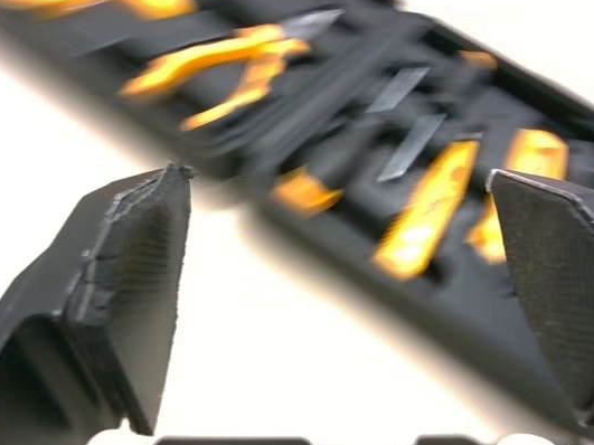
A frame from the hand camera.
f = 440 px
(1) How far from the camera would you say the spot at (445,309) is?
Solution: 7.2 inches
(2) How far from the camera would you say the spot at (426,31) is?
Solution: 12.0 inches
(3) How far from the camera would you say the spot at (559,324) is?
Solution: 2.9 inches
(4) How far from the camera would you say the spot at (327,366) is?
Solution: 7.0 inches
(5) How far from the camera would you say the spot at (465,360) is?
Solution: 7.2 inches
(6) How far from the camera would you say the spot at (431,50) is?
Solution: 12.0 inches
